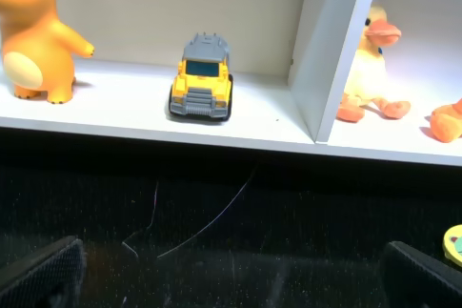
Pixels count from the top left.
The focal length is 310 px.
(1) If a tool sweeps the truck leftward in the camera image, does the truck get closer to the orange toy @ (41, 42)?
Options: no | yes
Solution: yes
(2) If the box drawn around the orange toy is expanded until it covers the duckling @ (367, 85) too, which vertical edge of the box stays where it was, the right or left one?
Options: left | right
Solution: left
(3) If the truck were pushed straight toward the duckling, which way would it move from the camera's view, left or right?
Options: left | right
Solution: right
